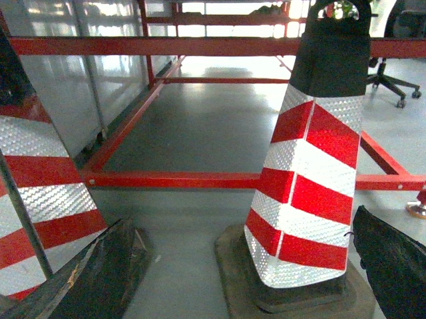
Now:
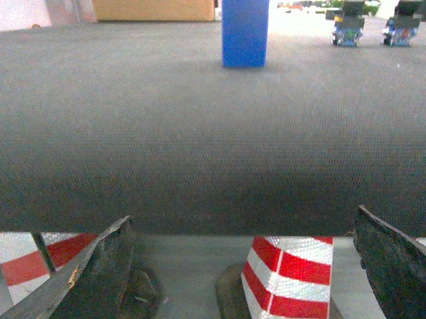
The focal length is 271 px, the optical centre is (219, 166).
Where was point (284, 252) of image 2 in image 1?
[298, 176]
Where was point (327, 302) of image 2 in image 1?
[346, 247]
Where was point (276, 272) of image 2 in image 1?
[288, 204]
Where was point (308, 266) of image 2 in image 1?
[326, 196]
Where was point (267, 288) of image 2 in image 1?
[276, 227]
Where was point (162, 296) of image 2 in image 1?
[153, 253]
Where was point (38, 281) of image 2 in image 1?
[1, 214]
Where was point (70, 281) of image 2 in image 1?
on the gripper
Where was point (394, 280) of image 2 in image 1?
on the gripper
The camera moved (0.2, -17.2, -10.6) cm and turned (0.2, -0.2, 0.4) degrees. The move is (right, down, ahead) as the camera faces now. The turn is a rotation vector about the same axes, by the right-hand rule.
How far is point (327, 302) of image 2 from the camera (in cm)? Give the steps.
Match in image 1: (346, 247)
Lens distortion: small
Without the rotation = (346, 247) rotated by (-0.2, 0.2, -0.4) degrees = (348, 247)
Shift in y = 247 - 302 = -55 px
Pixels from centre = 247 - 166 = 81 px
Depth = (focal length × move down - pixels from centre × move ahead) / shift = (271 × (-17.2) - 81 × (-10.6)) / (-55) = (-4661.2 - (-858.6)) / (-55) = -3802.6 / (-55) = 69.1 cm
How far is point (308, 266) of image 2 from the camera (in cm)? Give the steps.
Match in image 1: (326, 196)
Lens distortion: small
Without the rotation = (326, 196) rotated by (-0.2, 0.2, -0.4) degrees = (327, 196)
Shift in y = 196 - 266 = -70 px
Pixels from centre = 196 - 166 = 30 px
Depth = (focal length × move down - pixels from centre × move ahead) / shift = (271 × (-17.2) - 30 × (-10.6)) / (-70) = (-4661.2 - (-318)) / (-70) = -4343.2 / (-70) = 62.0 cm
